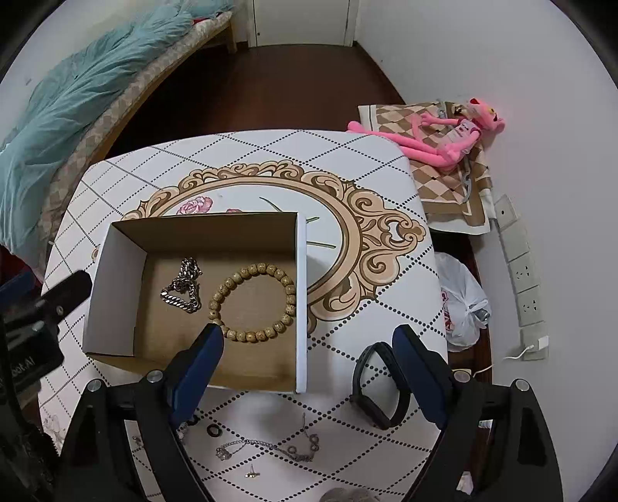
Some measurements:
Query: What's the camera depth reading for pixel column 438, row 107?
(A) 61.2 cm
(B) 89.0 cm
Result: A
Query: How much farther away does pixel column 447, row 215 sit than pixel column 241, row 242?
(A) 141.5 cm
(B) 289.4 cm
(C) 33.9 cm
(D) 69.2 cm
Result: C
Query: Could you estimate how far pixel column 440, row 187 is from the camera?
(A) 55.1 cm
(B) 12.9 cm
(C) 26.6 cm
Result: A
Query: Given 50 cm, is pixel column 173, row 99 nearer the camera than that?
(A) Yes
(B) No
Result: B
